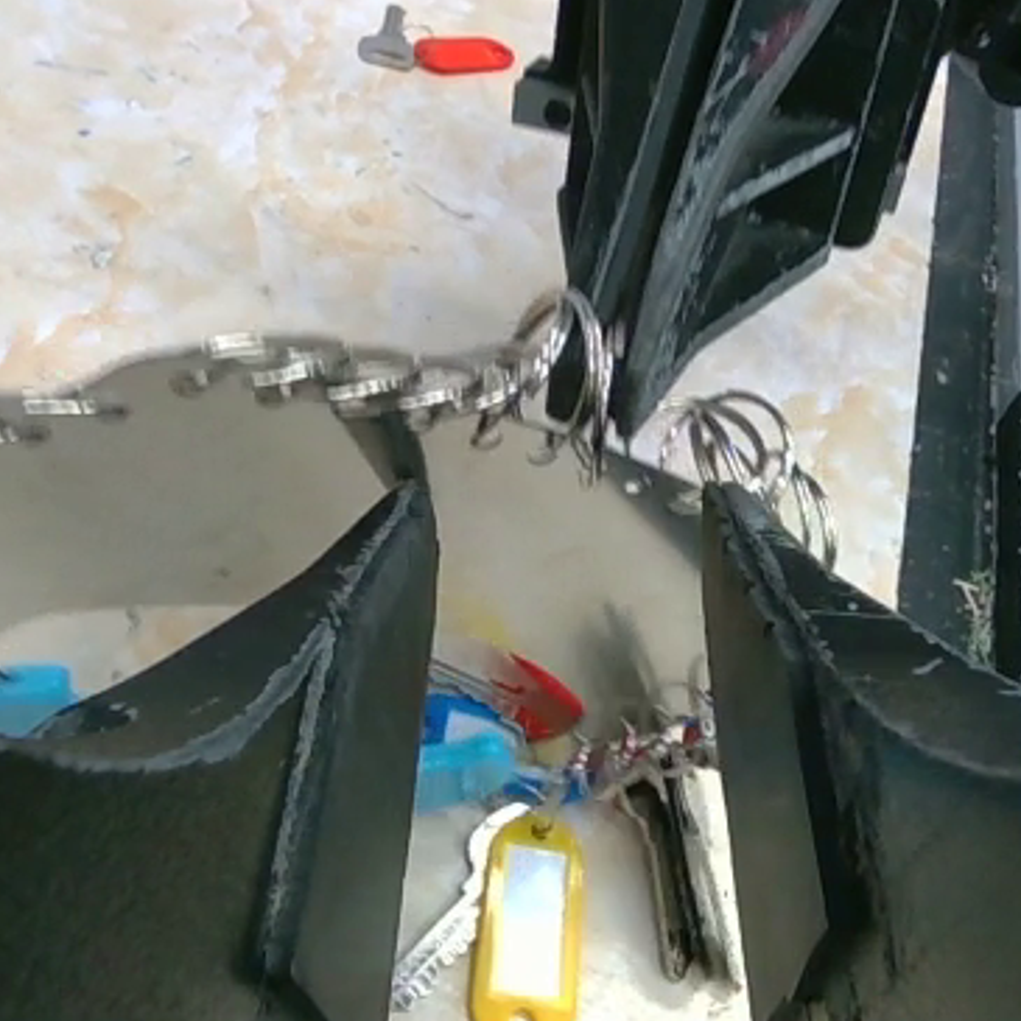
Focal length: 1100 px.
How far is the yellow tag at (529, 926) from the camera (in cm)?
24.2
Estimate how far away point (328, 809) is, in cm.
8.7
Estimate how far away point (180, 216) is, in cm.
35.6
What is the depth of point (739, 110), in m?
0.153
